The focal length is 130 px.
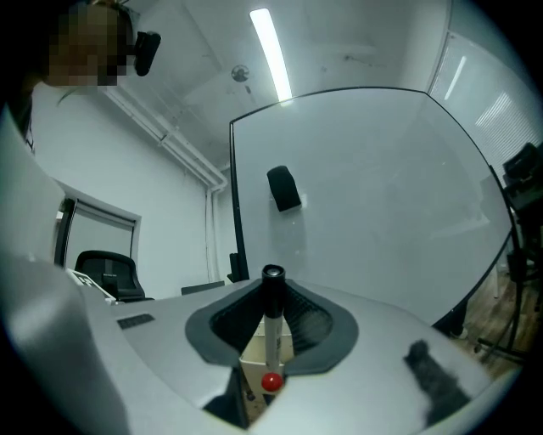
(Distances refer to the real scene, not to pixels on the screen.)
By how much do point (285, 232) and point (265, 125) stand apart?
40.0cm

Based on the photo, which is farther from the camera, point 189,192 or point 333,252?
point 189,192

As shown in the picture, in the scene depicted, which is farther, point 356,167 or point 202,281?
point 202,281

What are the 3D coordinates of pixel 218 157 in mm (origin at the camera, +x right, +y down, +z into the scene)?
(-1225, -1319, 2589)

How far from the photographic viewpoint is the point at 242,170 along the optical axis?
373mm

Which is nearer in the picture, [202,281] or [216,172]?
[202,281]

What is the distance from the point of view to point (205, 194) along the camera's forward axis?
2.380 metres

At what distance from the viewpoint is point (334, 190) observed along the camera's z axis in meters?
0.279

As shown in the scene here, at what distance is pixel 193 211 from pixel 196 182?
620 millimetres

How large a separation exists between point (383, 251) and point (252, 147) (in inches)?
18.18

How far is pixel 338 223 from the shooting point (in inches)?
10.14

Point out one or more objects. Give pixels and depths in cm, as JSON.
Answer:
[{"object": "whiteboard marker", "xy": [272, 336], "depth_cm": 10.3}]

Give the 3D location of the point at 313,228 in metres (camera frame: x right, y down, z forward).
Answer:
(0.087, 0.025, 0.269)

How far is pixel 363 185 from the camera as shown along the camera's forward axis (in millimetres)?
263

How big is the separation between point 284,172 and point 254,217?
13.1 centimetres

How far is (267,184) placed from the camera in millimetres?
332

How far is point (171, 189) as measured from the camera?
1573mm

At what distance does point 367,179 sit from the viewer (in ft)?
0.867
